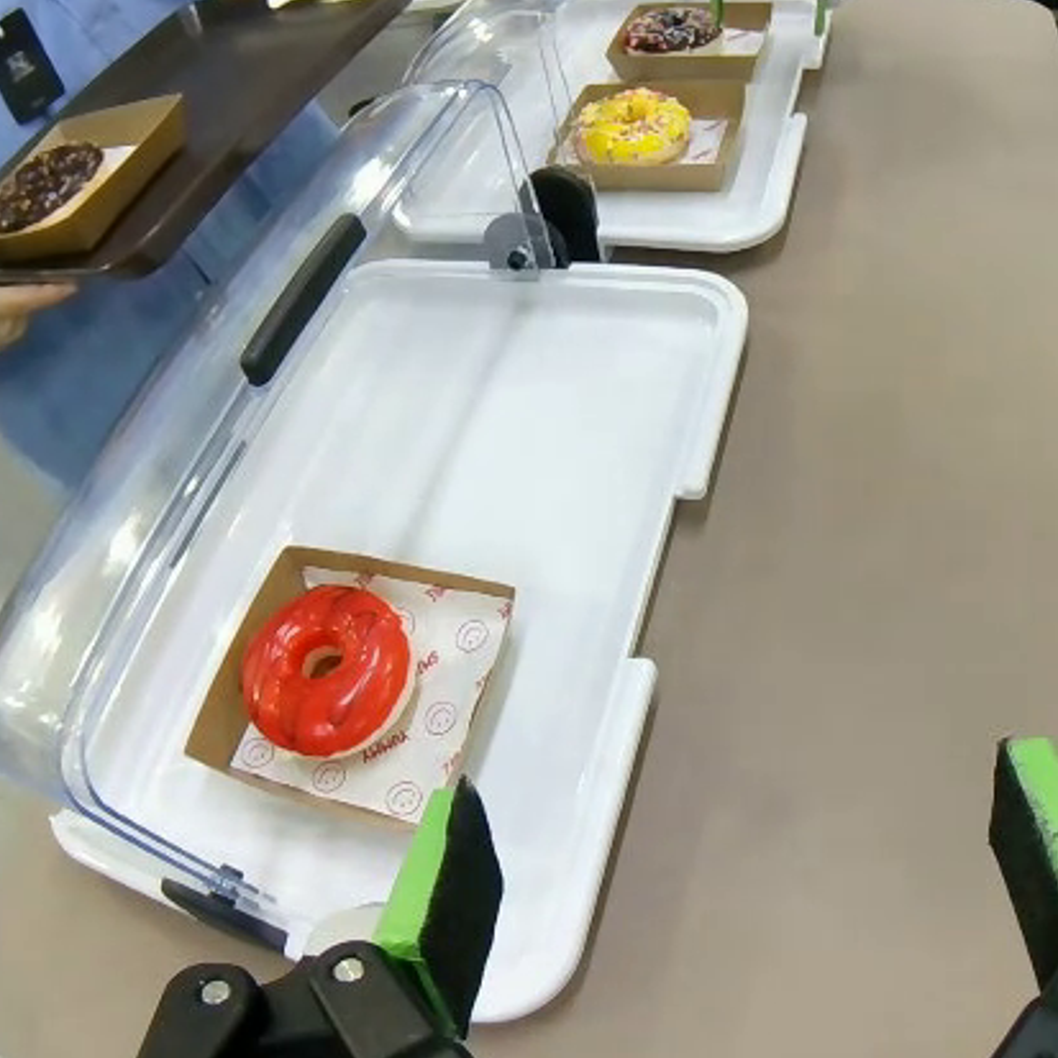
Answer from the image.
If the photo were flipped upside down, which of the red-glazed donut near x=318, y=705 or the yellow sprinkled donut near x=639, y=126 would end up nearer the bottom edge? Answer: The yellow sprinkled donut.
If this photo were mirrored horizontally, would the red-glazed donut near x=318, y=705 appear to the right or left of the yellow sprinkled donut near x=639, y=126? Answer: Right.
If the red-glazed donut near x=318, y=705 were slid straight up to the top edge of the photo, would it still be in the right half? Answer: No.
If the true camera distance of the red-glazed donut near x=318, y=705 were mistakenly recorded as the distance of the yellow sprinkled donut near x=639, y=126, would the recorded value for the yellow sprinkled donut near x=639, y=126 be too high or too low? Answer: Too low.
